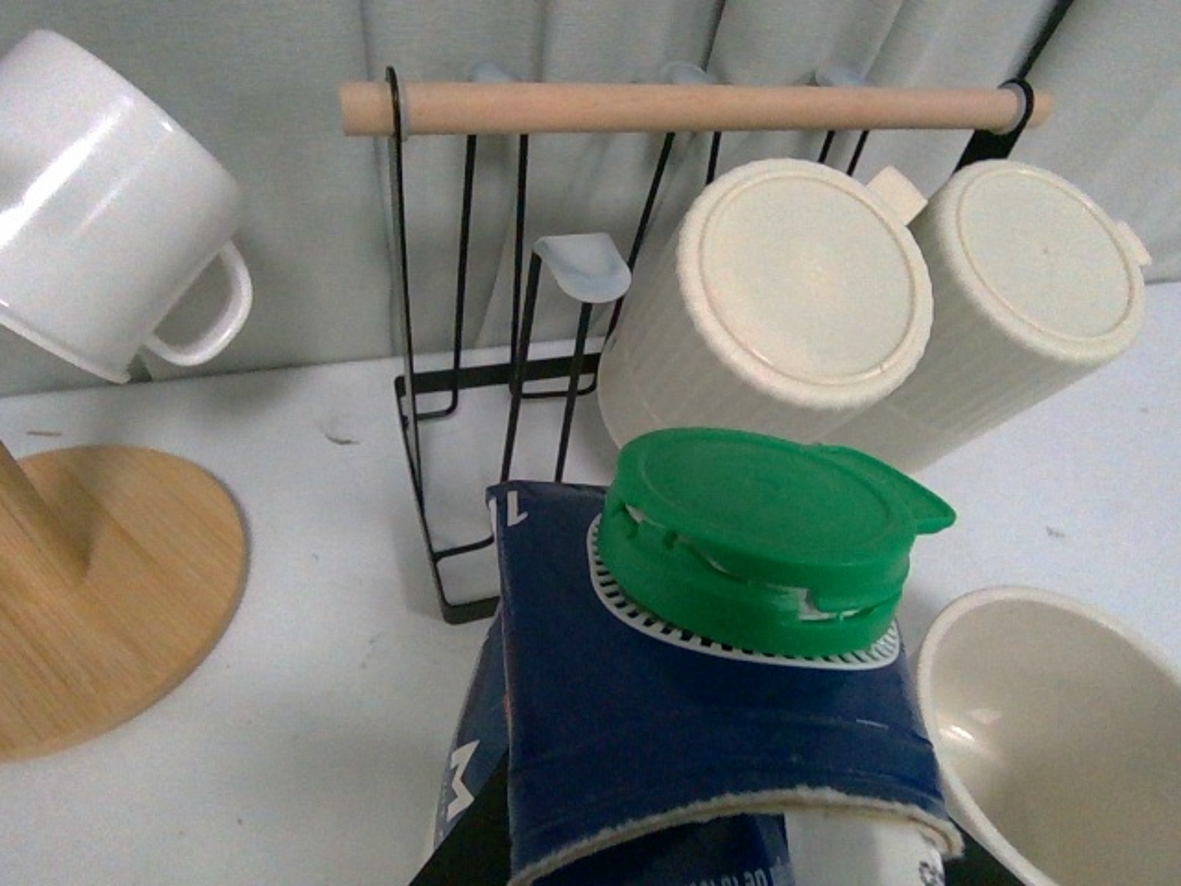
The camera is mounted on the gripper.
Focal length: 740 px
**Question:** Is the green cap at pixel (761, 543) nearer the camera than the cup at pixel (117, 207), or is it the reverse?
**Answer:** the green cap

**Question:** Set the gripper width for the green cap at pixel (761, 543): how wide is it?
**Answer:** about 29 mm

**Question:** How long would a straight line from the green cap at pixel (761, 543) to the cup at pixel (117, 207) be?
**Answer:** about 193 mm

